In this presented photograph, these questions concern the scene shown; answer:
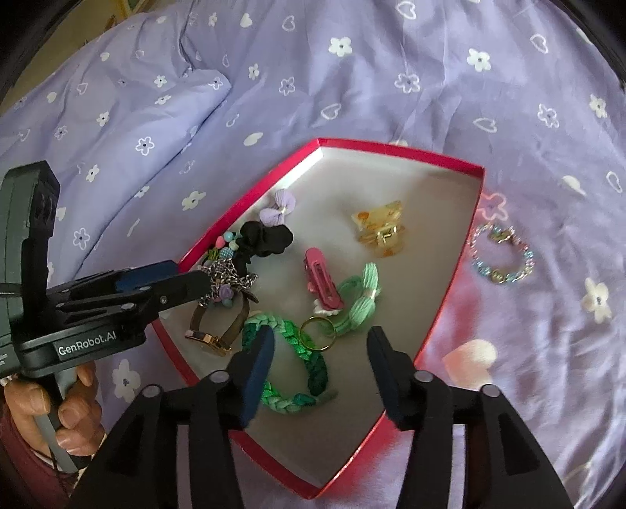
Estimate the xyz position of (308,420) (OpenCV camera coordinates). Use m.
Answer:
(-0.006, 0.090, 0.122)

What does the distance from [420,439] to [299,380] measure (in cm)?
10.2

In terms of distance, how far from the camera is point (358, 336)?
0.149 m

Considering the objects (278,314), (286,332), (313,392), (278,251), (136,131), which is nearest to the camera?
(313,392)

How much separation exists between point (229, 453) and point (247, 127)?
1.599 ft

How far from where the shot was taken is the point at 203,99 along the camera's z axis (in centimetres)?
43.9

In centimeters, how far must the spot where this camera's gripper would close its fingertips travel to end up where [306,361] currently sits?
2.5

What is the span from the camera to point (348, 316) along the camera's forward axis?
14.5 centimetres

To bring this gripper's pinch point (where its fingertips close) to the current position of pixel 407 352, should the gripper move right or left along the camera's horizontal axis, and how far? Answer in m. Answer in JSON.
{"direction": "right", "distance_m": 0.053}

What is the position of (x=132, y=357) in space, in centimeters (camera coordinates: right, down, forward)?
(-18.3, 8.7, 17.2)

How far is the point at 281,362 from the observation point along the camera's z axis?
148 mm

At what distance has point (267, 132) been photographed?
365mm

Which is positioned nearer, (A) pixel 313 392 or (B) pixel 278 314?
(A) pixel 313 392

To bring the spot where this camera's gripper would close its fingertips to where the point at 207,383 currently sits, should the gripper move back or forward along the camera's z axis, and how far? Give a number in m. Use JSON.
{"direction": "back", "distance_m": 0.060}

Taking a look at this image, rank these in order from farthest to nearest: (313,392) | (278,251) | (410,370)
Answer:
(278,251) > (313,392) > (410,370)

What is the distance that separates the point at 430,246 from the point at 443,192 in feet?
0.236

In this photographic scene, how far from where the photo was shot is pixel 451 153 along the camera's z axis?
232 mm

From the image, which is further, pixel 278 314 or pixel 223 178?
pixel 223 178

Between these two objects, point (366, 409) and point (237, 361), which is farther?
point (366, 409)

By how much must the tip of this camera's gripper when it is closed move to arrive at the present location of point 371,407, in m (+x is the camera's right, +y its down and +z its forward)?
(0.029, 0.042, -0.011)

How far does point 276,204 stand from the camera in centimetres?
23.9

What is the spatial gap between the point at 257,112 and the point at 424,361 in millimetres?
505

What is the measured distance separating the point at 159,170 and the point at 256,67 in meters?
0.333

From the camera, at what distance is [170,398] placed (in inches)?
2.56

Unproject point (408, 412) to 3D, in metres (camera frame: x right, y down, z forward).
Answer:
(0.029, 0.046, 0.063)

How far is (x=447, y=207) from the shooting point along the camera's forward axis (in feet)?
0.634

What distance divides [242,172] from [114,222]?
32.8 cm
